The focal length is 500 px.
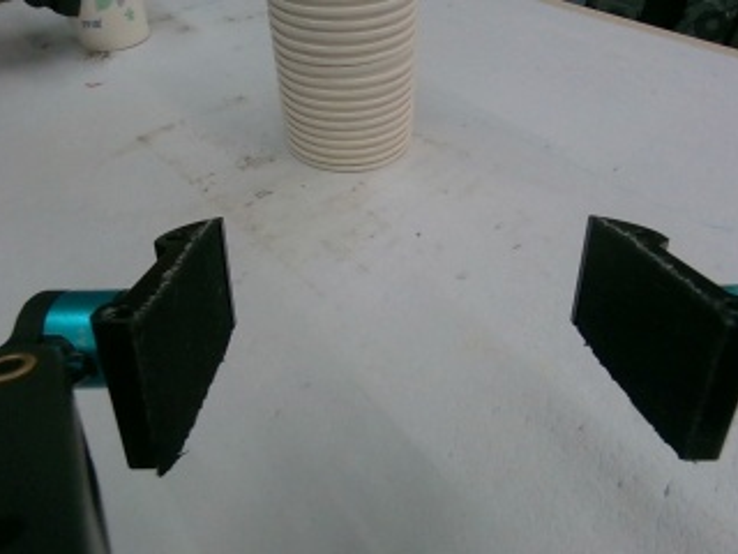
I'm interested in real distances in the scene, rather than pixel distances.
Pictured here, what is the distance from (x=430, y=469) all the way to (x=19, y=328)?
12.0 centimetres

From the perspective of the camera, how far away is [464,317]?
19.9cm

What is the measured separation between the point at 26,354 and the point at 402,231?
7.07 inches

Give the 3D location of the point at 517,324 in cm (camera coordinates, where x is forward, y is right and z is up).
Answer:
(19.6, 5.8, -1.8)

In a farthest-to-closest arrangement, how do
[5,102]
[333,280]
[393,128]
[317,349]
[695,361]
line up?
[5,102]
[393,128]
[333,280]
[317,349]
[695,361]

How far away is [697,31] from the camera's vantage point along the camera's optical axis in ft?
4.71

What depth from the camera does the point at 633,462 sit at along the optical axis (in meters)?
0.16

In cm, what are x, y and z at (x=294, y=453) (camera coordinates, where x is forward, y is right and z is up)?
(16.1, -2.4, -5.7)

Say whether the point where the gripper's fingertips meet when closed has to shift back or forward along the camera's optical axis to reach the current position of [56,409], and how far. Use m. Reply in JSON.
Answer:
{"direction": "back", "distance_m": 0.053}

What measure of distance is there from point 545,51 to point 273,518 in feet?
1.19

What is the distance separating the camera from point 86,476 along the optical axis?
0.05 metres

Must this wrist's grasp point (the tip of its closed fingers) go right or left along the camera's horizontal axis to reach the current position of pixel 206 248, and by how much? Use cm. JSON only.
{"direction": "left", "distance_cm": 4.0}

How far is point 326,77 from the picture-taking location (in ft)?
0.76

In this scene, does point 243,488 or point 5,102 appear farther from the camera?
point 5,102

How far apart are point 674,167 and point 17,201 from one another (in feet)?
1.13

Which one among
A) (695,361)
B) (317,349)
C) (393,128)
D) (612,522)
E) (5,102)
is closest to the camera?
(695,361)

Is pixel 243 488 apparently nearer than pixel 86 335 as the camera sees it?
No

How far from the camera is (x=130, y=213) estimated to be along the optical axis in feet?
0.81

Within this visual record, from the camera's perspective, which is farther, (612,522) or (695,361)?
(612,522)

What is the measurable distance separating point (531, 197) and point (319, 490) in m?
0.17

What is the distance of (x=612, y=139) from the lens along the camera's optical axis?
28.7 centimetres

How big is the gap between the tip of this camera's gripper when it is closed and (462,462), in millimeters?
73

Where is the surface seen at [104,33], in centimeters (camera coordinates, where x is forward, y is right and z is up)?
(37.8, -20.2, 18.6)

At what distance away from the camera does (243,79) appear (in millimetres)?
346

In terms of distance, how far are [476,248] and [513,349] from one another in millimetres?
55

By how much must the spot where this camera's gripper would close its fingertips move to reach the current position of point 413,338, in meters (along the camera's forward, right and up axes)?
(0.079, 0.009, -0.017)

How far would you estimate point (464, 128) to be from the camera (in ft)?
0.97
